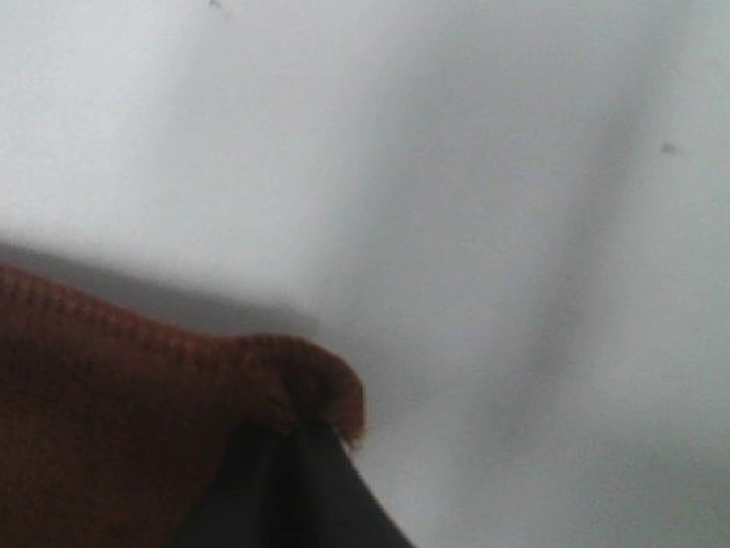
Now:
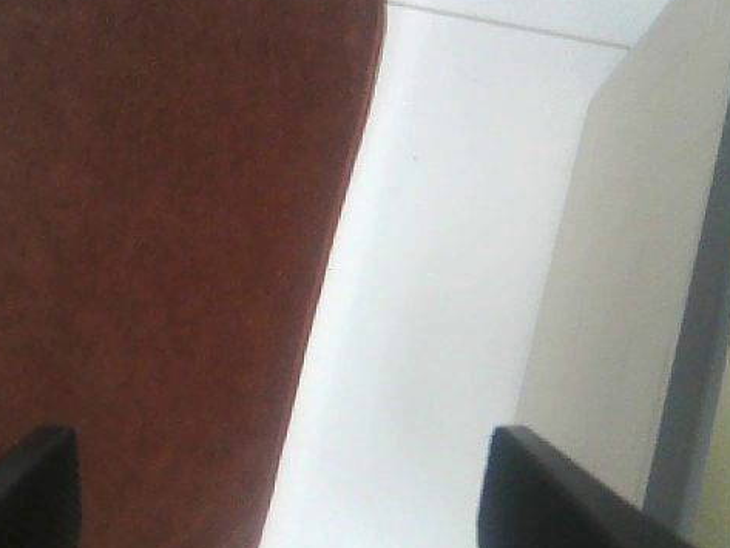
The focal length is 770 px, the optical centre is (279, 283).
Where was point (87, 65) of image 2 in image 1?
out of view
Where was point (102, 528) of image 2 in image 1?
out of view
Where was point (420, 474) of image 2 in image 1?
out of view
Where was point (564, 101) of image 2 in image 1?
out of view
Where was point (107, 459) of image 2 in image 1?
out of view
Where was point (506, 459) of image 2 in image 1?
on the gripper
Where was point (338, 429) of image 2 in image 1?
out of view
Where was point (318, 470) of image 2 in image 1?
out of view
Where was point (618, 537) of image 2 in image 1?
on the gripper
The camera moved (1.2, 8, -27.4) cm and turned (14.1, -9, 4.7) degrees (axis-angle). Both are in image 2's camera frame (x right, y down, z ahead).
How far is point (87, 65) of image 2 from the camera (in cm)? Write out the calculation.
Match in image 1: out of view, so can't triangulate
Depth ~ 40.7 cm
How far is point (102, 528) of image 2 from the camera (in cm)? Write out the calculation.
Match in image 1: out of view, so can't triangulate
Depth ~ 38.9 cm
